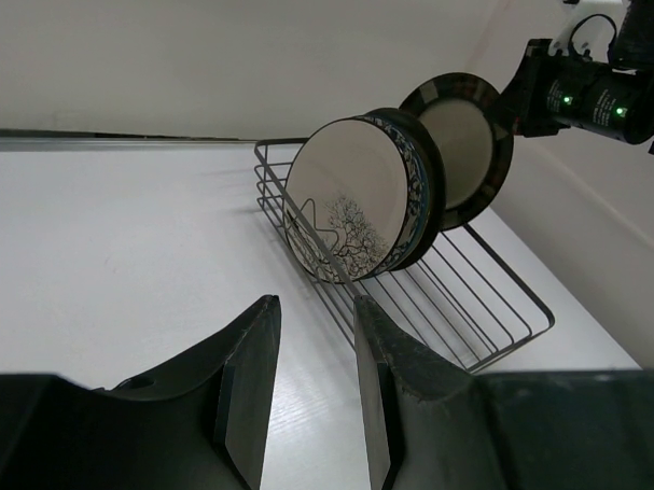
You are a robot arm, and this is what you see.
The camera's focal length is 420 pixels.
Input: Report the depth value at the surface at (247, 448). [cm] Answer in JSON.
Output: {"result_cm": 9.5}
Input: Given 30 cm, is the surface at (61, 189) nearer the camera than that? Answer in JSON.
Output: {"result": false}
Input: Check whether the surface at (227, 183) lies at a greater depth than the surface at (126, 349). Answer in JSON.
Output: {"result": true}
Input: Does the surface at (542, 56) or the surface at (265, 195) sit farther from the camera? Answer in JSON.
Output: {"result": "surface at (265, 195)"}
Input: Is the surface at (404, 180) less than 100 cm out from the lens? Answer in JSON.
Output: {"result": true}
